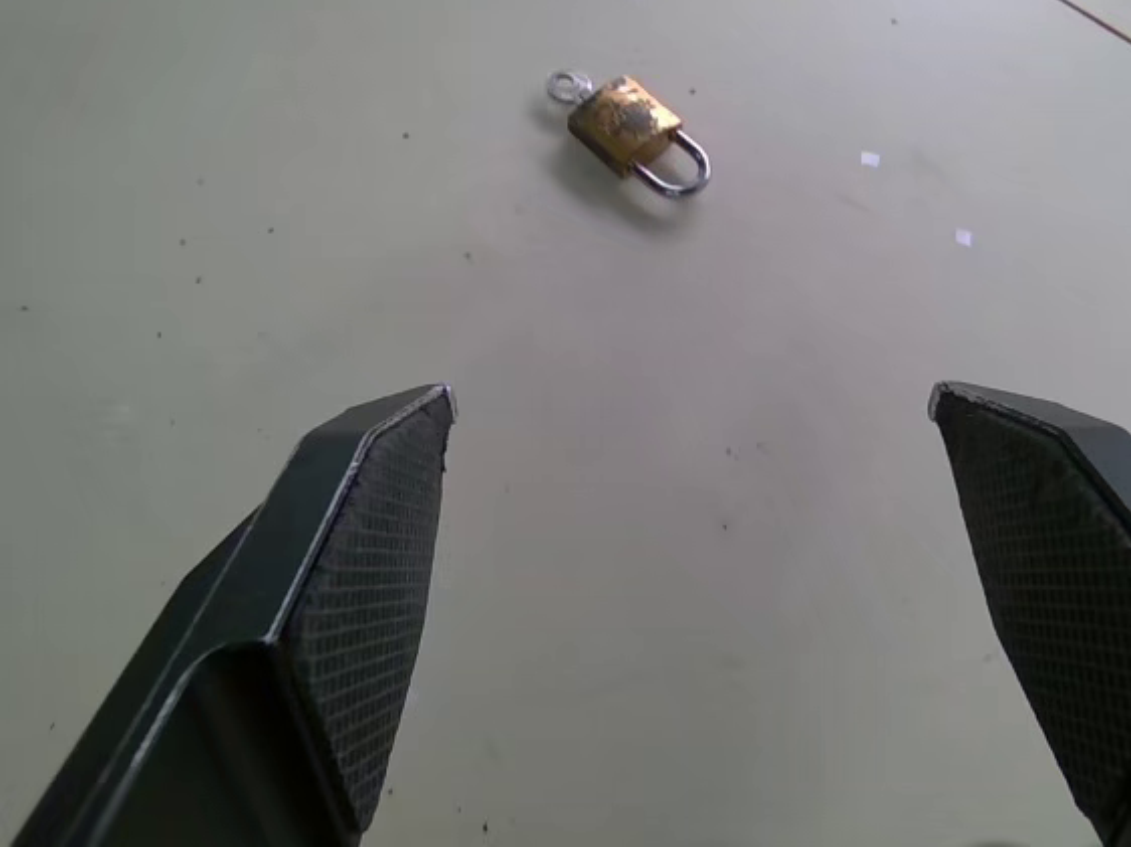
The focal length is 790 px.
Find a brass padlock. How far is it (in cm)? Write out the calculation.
Position in the image: (618, 121)
Edges: (603, 160), (653, 99)
Size in pixels = √((653 − 603)² + (160 − 99)²) = 79 px
Actual size ≈ 2.1 cm
Distance = focal length × actual size ÷ size in pixels = 790 × 2.1 ÷ 79 = 21.0 cm
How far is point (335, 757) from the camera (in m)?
0.063
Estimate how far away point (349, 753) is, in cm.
6.5
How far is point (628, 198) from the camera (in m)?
0.204
